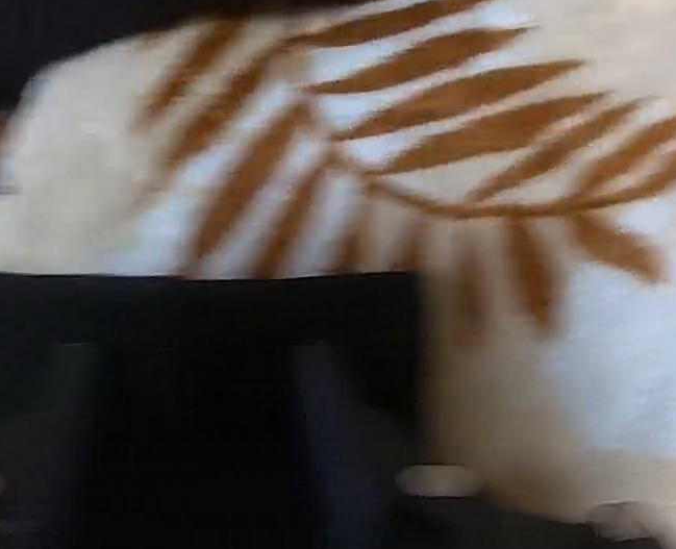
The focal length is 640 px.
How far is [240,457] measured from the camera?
117 mm

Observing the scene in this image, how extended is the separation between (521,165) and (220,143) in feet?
0.238

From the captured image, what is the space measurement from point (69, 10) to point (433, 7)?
0.111m

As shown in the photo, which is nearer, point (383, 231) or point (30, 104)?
point (383, 231)

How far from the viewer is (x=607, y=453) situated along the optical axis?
108 mm

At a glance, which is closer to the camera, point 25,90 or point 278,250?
point 278,250

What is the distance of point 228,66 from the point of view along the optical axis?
16.4cm

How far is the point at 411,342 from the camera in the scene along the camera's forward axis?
0.125 metres

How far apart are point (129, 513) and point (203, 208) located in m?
0.071

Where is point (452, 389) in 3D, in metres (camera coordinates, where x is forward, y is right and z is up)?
(0.120, 0.022, -0.022)

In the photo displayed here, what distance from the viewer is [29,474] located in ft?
0.257

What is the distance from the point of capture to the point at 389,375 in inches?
4.87

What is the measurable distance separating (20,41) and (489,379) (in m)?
0.171

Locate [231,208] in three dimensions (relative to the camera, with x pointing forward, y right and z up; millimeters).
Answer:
(147, -25, 15)

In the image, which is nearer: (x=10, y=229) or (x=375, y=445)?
(x=375, y=445)

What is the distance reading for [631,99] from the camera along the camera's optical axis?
13.6cm

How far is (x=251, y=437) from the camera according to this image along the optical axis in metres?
0.119

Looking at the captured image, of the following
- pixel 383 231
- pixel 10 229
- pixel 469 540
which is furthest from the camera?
pixel 10 229

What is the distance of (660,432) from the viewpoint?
4.19 inches

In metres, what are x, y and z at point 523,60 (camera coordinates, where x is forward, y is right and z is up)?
(0.147, 0.047, 0.050)

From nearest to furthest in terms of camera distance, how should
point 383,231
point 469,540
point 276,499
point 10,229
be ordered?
1. point 469,540
2. point 276,499
3. point 383,231
4. point 10,229

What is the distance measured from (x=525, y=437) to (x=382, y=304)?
3.9cm

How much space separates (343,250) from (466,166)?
0.108ft
